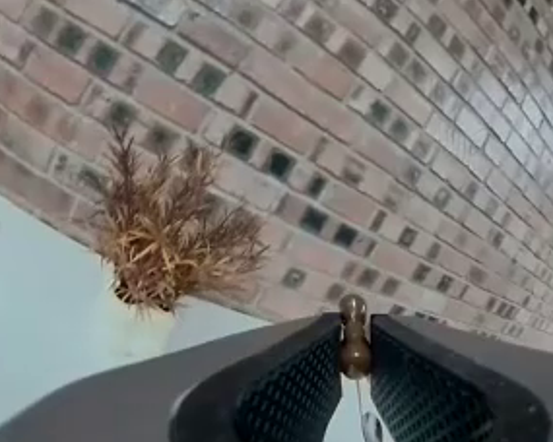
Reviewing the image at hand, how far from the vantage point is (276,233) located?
0.548m

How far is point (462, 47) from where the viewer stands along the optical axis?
0.485 m

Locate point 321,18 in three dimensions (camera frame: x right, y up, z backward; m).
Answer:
(0.063, 0.350, -0.432)

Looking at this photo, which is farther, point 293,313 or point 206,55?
point 293,313

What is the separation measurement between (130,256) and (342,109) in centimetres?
40.5

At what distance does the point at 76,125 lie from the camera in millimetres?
431

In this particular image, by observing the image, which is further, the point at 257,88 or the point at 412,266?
the point at 412,266

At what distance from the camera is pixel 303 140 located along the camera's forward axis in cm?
50.0

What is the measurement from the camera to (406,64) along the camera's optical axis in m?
0.481

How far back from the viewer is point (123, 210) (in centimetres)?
29.1

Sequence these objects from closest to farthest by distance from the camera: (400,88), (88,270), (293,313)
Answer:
1. (88,270)
2. (400,88)
3. (293,313)

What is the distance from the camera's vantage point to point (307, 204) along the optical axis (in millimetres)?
541

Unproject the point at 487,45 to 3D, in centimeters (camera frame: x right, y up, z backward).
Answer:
(48.1, 41.0, -49.1)

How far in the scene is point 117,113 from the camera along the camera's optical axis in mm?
437

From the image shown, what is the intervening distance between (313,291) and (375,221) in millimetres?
193

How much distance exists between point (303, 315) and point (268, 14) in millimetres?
579

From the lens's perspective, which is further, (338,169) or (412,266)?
(412,266)

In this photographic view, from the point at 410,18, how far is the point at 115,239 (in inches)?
23.97

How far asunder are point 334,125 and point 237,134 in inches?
6.79

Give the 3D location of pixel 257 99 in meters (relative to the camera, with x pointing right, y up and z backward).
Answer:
(-0.037, 0.199, -0.465)

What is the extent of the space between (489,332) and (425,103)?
2.650 ft

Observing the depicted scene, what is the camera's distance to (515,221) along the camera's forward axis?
67.2 cm

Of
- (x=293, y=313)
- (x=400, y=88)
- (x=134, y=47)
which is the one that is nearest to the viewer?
(x=134, y=47)
